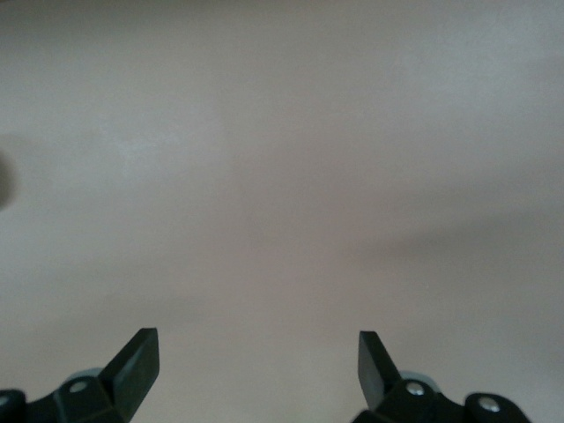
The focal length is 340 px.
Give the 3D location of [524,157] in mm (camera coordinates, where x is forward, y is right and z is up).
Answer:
(530, 378, 87)

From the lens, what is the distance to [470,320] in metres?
0.58

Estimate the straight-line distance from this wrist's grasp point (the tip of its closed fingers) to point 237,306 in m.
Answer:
0.45

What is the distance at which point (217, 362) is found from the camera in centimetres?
61.6

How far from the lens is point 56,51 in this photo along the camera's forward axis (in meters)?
0.53

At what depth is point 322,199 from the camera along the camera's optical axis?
55.4 cm

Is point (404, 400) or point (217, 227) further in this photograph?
point (217, 227)

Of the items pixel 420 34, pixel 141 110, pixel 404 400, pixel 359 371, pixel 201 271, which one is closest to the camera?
pixel 404 400

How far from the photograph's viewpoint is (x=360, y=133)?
53.3 centimetres

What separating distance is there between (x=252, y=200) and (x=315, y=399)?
0.38 m

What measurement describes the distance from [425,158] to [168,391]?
61.4cm

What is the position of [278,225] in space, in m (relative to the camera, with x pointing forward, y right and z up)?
(0.564, -0.010, -0.020)

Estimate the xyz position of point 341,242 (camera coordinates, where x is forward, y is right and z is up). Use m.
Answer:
(0.566, 0.095, -0.050)

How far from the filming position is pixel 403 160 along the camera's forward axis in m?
0.54

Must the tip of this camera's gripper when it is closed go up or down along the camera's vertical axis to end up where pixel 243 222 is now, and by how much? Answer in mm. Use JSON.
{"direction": "up", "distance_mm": 44}

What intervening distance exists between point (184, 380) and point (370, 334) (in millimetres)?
593

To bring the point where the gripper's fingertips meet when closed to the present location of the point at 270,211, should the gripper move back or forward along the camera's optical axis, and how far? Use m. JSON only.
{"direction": "forward", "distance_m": 0.397}

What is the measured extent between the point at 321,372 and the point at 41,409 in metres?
0.57

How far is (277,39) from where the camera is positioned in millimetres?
513

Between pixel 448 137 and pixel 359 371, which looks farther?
pixel 448 137

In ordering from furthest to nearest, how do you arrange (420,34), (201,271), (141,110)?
(201,271), (141,110), (420,34)

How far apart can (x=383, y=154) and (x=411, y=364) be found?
14.70 inches

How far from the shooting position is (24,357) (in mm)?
629

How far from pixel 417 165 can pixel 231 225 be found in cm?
31.5

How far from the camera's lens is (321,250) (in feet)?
1.87

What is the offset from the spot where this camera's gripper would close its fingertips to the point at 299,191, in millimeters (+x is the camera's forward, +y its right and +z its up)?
(389, 35, 94)

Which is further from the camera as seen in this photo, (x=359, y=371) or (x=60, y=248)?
(x=60, y=248)
